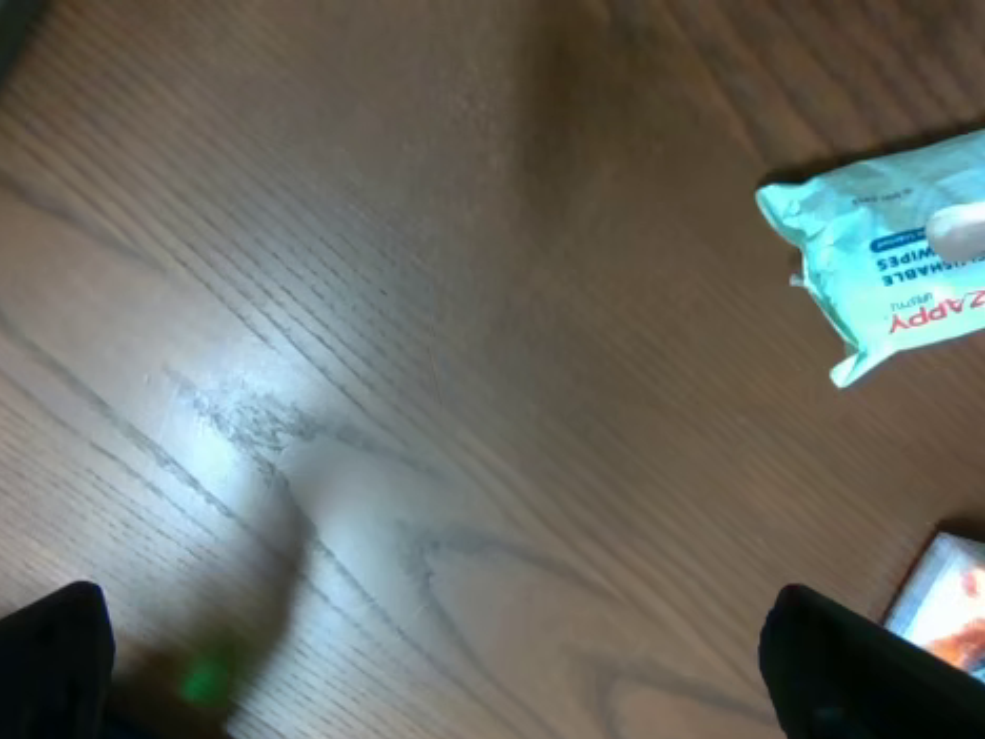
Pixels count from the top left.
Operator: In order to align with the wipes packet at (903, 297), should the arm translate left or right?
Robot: right
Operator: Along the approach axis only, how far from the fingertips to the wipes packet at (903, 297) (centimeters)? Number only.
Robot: 15.5
